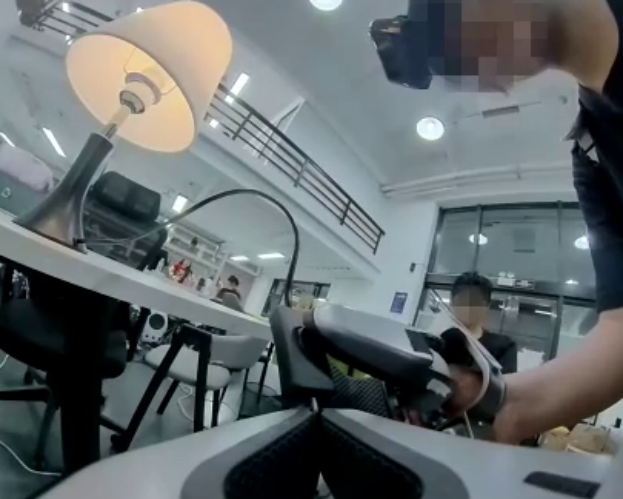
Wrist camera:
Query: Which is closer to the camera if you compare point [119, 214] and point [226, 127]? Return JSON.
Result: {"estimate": "point [119, 214]"}
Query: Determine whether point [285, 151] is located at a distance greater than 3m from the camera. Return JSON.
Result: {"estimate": true}
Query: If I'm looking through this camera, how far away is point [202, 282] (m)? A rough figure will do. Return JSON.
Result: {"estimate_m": 3.1}
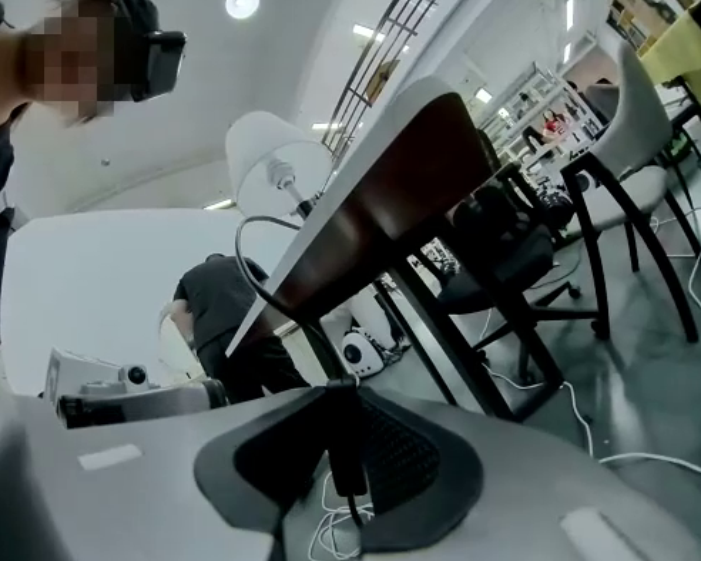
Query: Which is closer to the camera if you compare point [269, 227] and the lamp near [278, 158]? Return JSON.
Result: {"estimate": "lamp near [278, 158]"}
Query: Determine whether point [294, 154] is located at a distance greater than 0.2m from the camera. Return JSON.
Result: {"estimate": true}
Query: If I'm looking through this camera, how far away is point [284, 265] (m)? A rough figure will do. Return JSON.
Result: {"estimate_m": 0.2}
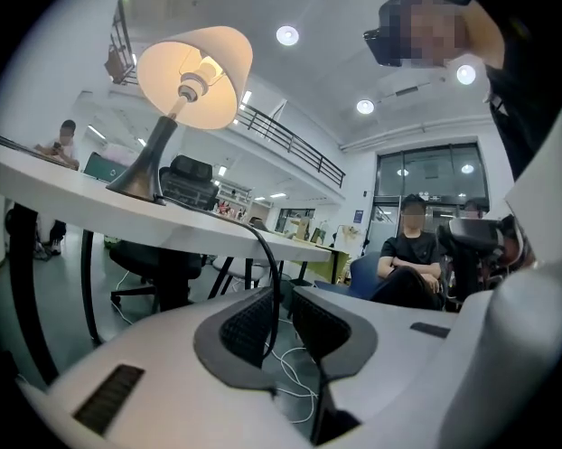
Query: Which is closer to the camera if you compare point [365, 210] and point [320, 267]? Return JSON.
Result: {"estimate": "point [320, 267]"}
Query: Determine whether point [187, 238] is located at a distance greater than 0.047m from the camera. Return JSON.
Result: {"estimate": true}
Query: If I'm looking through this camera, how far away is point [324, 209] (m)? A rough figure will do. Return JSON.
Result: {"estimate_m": 5.3}
